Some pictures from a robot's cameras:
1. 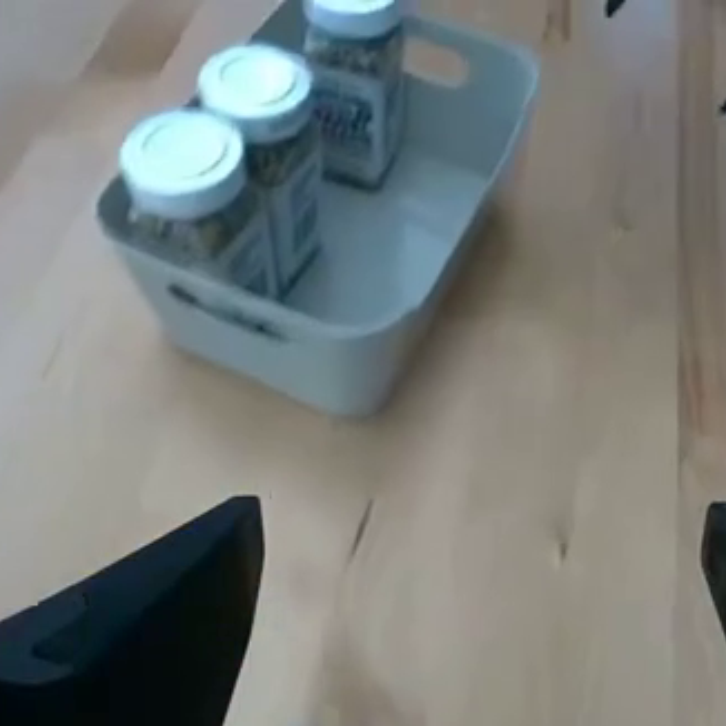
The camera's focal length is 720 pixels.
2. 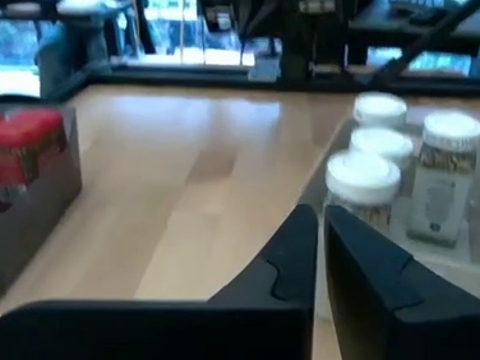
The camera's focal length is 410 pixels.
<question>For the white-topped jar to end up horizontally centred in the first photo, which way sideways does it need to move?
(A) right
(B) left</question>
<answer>A</answer>
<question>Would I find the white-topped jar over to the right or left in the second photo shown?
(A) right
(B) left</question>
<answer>A</answer>
